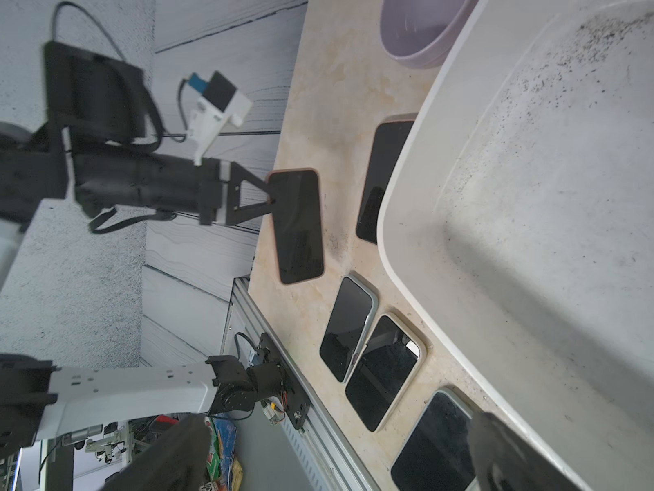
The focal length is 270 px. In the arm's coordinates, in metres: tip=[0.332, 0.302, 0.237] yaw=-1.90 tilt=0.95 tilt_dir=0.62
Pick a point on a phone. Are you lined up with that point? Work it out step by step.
Phone: pixel (395, 352)
Going straight down, the gripper lands at: (533, 325)
Offset right in the image ≈ -0.147 m
Offset up in the image ≈ -0.052 m
Image right, in the arm's axes = (cos(yaw), sin(yaw)) = (cos(-1.90), sin(-1.90)) = (-0.323, -0.946)
Image up, in the arm's axes = (-sin(yaw), cos(yaw)) = (0.946, -0.323)
Move = offset right * image right + offset up * image up = -0.147 * (-0.323, -0.946) + (-0.052) * (0.946, -0.323) = (-0.002, 0.156) m
Target = tip + move = (0.332, 0.302) + (-0.002, 0.156) = (0.330, 0.458) m
Length of the move = sqrt((-0.002)^2 + 0.156^2) = 0.156 m
Lined up (within 0.02 m)? 0.156 >= 0.02, so no
